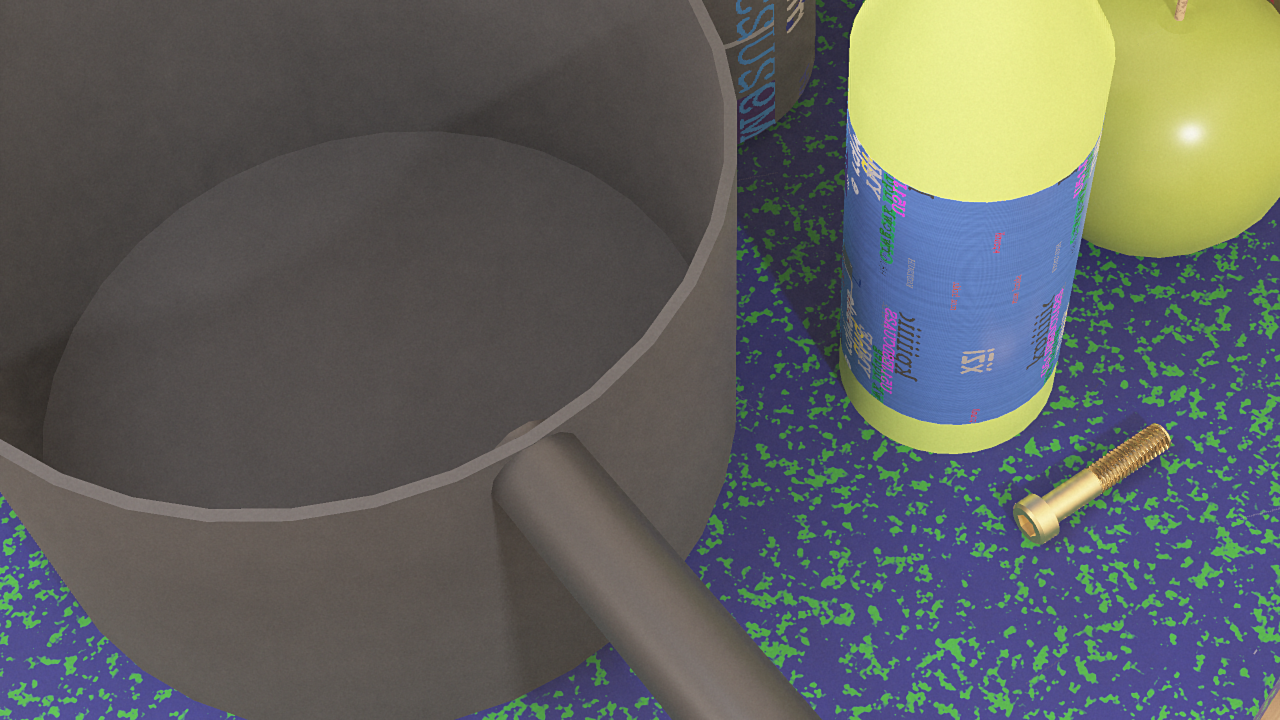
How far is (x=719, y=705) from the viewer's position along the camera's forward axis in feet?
1.262

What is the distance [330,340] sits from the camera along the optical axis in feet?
1.921

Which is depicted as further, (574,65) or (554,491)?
(574,65)

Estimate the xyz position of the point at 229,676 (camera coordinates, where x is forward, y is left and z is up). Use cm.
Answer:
(50.3, 9.9, -7.6)

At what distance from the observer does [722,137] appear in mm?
494

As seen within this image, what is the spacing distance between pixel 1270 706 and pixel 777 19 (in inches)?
30.44

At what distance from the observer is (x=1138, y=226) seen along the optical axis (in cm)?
55.0

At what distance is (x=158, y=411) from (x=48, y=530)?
10.8 cm

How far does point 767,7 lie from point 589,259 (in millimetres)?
87

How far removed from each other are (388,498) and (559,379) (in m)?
0.151

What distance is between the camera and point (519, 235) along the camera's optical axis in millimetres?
602

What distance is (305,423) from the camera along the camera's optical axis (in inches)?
22.48

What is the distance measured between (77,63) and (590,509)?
22.0 centimetres

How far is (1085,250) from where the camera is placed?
59.2cm

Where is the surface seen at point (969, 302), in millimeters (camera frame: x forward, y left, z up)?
(499, -79, 14)

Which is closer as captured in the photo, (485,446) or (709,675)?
(709,675)

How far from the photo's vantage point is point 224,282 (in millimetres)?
599

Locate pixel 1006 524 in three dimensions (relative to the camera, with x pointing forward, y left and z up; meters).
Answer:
(0.545, -0.095, -0.043)

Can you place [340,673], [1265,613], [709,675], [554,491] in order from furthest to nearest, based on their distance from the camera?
[1265,613] > [340,673] > [554,491] > [709,675]

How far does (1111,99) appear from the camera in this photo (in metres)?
0.537

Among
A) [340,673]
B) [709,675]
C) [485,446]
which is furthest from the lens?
[485,446]

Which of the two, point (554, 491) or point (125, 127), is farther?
point (125, 127)

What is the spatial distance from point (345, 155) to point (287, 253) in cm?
3.8
